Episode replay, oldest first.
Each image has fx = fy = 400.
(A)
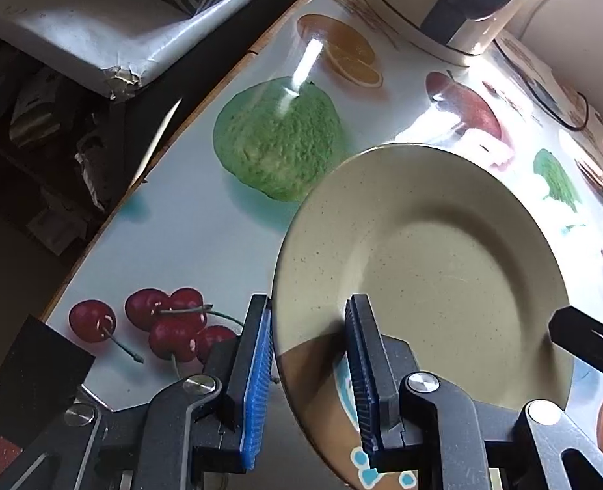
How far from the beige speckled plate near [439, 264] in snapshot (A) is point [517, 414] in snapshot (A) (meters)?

The distance from point [517, 414] in snapshot (A) to the beige speckled plate near [439, 264] in snapshot (A) is 0.085 m.

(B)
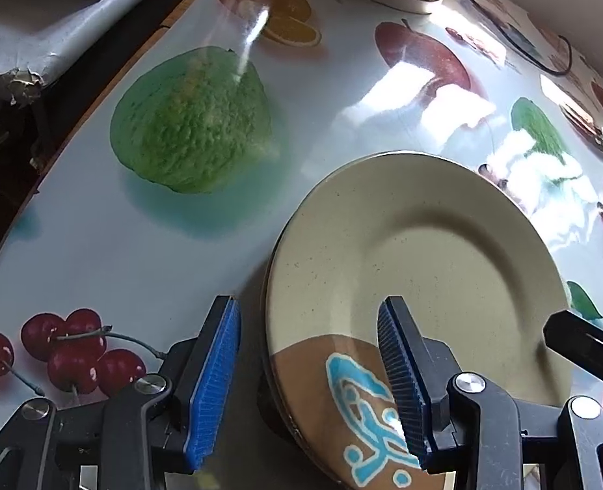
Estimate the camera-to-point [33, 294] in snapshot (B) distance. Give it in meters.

Along the camera's viewing axis, point [33, 294] in snapshot (B) is 0.124 m out.

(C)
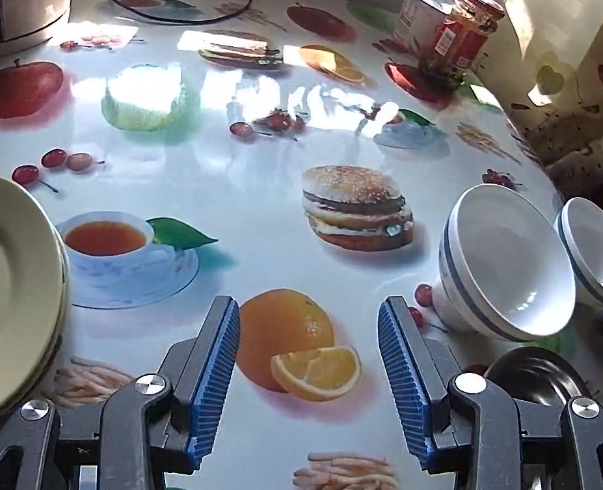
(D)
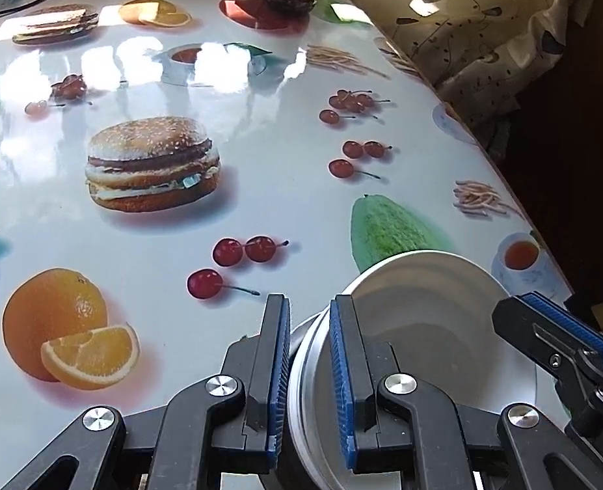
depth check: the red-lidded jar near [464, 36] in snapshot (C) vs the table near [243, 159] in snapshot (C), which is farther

Between the red-lidded jar near [464, 36] in snapshot (C) and the table near [243, 159] in snapshot (C), the more distant from the lens is the red-lidded jar.

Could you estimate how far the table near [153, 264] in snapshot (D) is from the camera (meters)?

The range from the camera to the table near [153, 264] in snapshot (D) is 0.220 m.

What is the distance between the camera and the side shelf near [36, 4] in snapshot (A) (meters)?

Seen from the camera, the side shelf near [36, 4] in snapshot (A) lies at a depth of 0.188 m.

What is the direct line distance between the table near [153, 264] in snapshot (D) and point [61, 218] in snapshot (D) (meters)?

The segment joining the table near [153, 264] in snapshot (D) and point [61, 218] in snapshot (D) has a length of 0.067 m.

